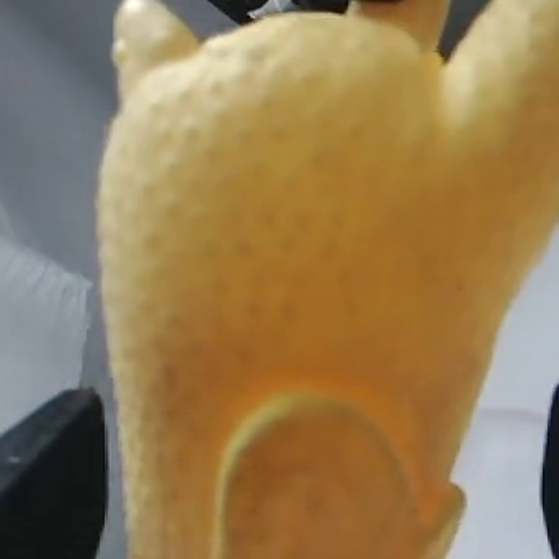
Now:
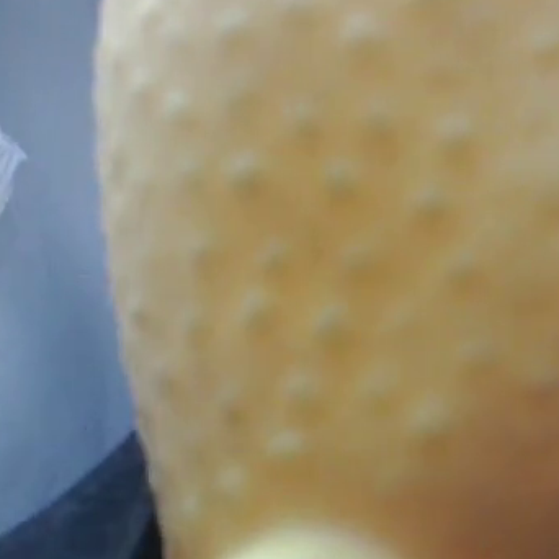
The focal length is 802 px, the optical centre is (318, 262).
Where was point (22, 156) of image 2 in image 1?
[89, 283]
